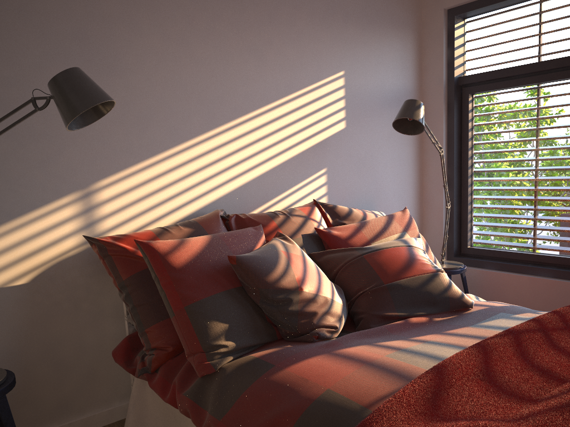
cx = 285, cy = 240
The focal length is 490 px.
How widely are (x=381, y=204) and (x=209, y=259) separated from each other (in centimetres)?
194

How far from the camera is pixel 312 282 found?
7.12 feet

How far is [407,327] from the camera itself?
7.08 feet

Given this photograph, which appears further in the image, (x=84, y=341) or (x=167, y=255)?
(x=84, y=341)

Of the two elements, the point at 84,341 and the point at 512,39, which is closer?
the point at 84,341

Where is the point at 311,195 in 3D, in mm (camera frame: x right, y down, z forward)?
(177, -293, 3236)

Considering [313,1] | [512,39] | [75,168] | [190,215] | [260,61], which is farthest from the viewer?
[512,39]

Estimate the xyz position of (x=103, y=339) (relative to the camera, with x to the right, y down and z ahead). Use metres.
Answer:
(-0.90, 0.49, 2.44)

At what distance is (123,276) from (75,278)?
324mm

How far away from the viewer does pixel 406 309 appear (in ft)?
7.34

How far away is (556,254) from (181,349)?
271 cm

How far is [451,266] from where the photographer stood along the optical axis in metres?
3.45

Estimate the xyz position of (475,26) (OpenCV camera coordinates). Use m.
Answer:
(1.41, -1.59, 3.67)

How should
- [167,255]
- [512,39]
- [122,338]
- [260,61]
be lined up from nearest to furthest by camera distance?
[167,255], [122,338], [260,61], [512,39]

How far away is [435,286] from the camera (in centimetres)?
230

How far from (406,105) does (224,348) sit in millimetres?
1873

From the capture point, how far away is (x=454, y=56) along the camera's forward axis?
3.69 meters

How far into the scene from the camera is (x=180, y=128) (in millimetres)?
2604

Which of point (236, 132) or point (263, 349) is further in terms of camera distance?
point (236, 132)

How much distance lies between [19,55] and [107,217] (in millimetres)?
785

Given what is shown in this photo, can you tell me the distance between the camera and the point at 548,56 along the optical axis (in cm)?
331

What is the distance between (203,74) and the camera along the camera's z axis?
266 centimetres

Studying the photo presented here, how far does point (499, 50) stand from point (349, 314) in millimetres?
2424
